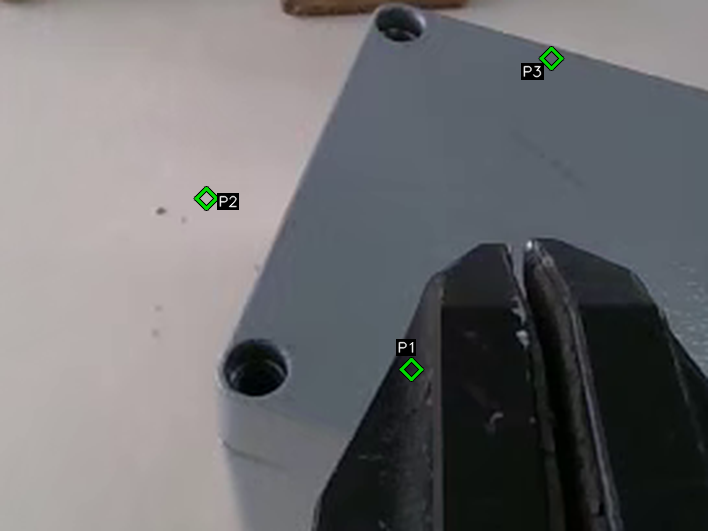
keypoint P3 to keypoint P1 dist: 0.098 m
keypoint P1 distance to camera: 0.075 m
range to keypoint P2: 0.209 m
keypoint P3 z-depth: 0.160 m
